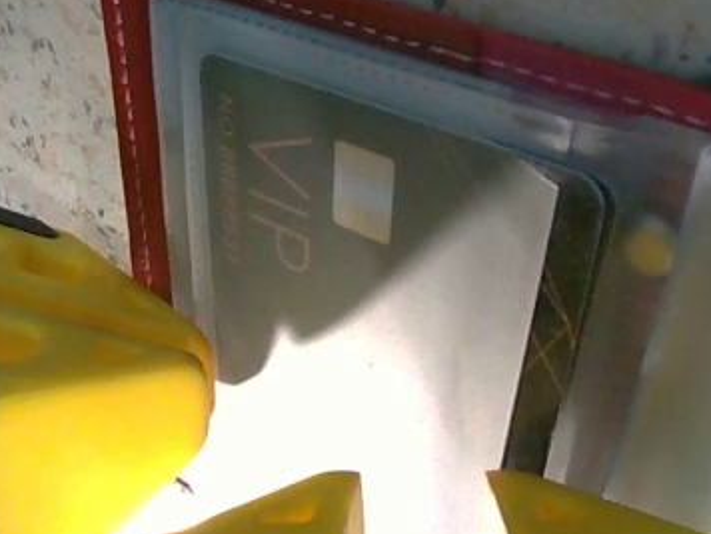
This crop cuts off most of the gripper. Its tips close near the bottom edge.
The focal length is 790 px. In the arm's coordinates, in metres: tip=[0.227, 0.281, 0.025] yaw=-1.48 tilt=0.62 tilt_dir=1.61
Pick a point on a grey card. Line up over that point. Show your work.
Grey card: at (368, 253)
Going straight down, the gripper lands at: (472, 456)
Gap right in the picture ≈ -0.015 m
Gap up in the picture ≈ 0.025 m
Picture right, in the arm's axes = (cos(yaw), sin(yaw)) = (cos(-1.48), sin(-1.48)) = (0.091, -0.996)
Picture up, in the arm's axes = (-sin(yaw), cos(yaw)) = (0.996, 0.091)
Move = gap right × picture right + gap up × picture up = -0.015 × (0.091, -0.996) + 0.025 × (0.996, 0.091) = (0.024, 0.017) m
New position = tip + move = (0.227, 0.281) + (0.024, 0.017) = (0.251, 0.298) m
Length of the move = √(0.024² + 0.017²) = 0.029 m
Lined up to begin with (within 0.02 m)? 0.029 ≥ 0.02, so no
